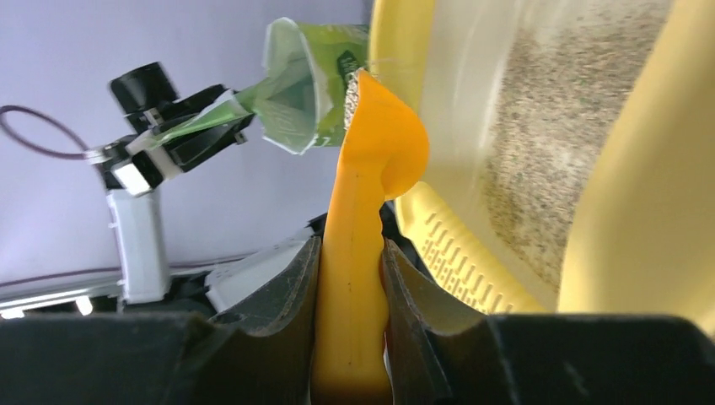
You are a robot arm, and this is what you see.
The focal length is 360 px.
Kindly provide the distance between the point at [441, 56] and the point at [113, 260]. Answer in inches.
Approximately 35.3 inches.
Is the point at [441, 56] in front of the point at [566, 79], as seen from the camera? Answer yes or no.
No.
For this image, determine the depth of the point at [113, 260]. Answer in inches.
Approximately 34.3 inches.
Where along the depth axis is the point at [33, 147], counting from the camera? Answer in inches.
Approximately 27.5 inches.
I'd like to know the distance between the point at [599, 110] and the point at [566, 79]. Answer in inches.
Approximately 1.6 inches.
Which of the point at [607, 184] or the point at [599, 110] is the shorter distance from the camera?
The point at [607, 184].
